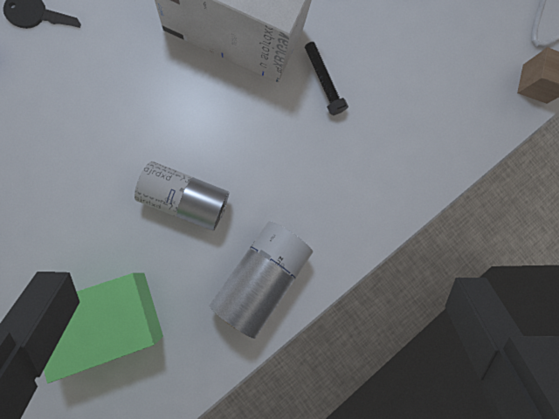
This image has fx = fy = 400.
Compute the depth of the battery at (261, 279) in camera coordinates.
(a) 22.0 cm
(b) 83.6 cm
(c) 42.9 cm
(a) 22.0 cm
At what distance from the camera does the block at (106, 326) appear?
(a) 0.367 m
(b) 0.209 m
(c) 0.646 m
(b) 0.209 m
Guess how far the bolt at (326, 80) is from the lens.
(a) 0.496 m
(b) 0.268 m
(b) 0.268 m
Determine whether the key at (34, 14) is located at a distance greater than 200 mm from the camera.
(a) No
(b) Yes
(b) Yes
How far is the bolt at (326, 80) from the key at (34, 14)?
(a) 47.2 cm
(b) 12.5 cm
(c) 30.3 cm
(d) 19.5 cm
(d) 19.5 cm
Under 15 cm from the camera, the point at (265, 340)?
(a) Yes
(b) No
(b) No
